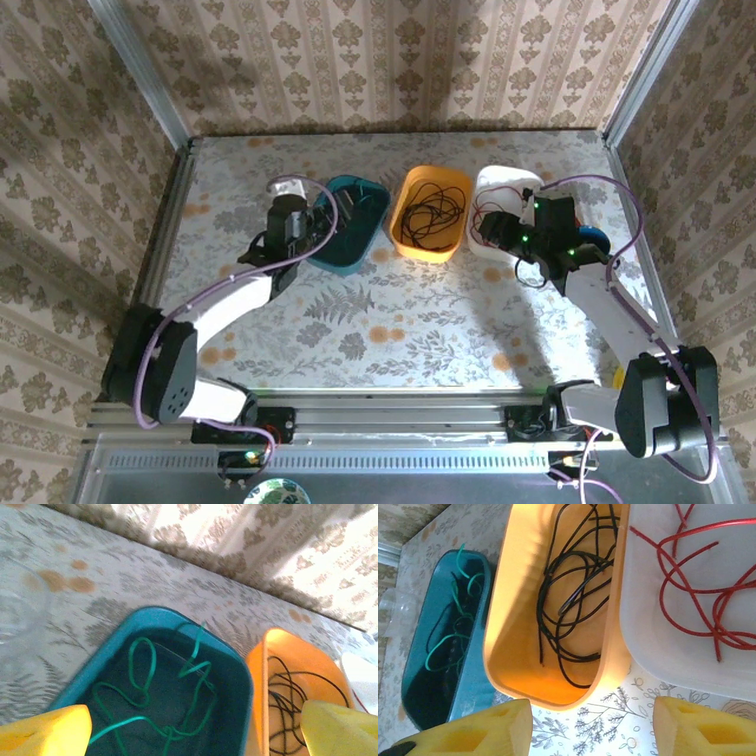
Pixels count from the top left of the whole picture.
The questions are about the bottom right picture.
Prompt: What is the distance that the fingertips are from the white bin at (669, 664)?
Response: About 11.3 centimetres from the white bin at (669, 664).

